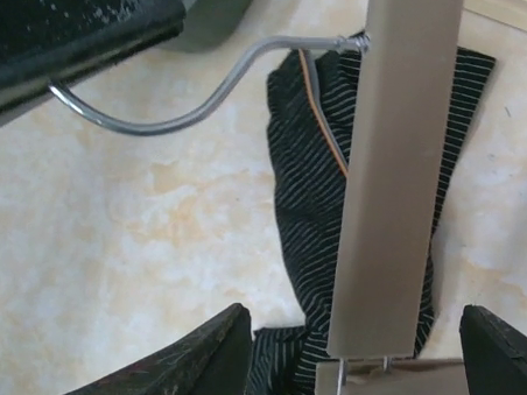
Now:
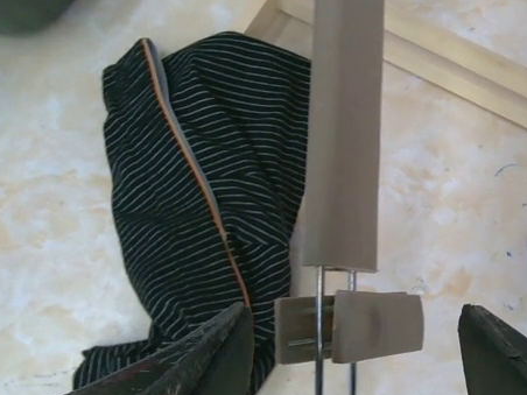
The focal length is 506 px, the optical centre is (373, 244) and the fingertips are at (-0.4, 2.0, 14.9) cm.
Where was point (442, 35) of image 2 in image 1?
out of view
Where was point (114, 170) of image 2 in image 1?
[276, 170]
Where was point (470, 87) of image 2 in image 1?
out of view
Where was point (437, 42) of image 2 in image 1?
out of view
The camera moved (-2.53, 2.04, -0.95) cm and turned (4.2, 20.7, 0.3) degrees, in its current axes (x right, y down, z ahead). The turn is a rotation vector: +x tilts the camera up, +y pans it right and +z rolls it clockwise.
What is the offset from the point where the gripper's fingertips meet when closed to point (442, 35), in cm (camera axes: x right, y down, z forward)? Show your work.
In image 1: out of view, so can't triangulate
Estimated depth ≈ 31.2 cm
Right of the camera = (x − centre x) × depth ÷ focal length = (442 − 373) × 31.2 ÷ 506 = 4.3 cm
Down from the camera = (y − centre y) × depth ÷ focal length = (35 − 244) × 31.2 ÷ 506 = -12.9 cm
From the fingertips = (right, down, depth) − fingertips = (4.3, -12.9, 31.2) − (-0.4, 2.0, 14.9) = (4.7, -14.9, 16.3) cm
Between the fingers? no
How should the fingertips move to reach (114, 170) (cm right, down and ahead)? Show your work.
In image 1: (276, 170)
Lens distortion: small
Without the rotation = (276, 170) rotated by (-4.2, -20.7, -0.3) degrees = (64, 201)
Shift in x = 64 − 114 = -50 px
Pixels from centre = 64 − 373 = -309 px
Depth = (focal length × move right − pixels from centre × move ahead) ÷ shift = (506 × (-2.53) − (-309) × (-0.95)) ÷ (-50) = (-1280.18 − 293.55) ÷ (-50) = -1573.73 ÷ (-50) = 31.5 cm
Right of the camera = (x − centre x) × depth ÷ focal length = (114 − 373) × 31.5 ÷ 506 = -16.1 cm
Down from the camera = (y − centre y) × depth ÷ focal length = (170 − 244) × 31.5 ÷ 506 = -4.6 cm
From the fingertips = (right, down, depth) − fingertips = (-16.1, -4.6, 31.5) − (-0.4, 2.0, 14.9) = (-15.7, -6.6, 16.6) cm
Between the fingers? no
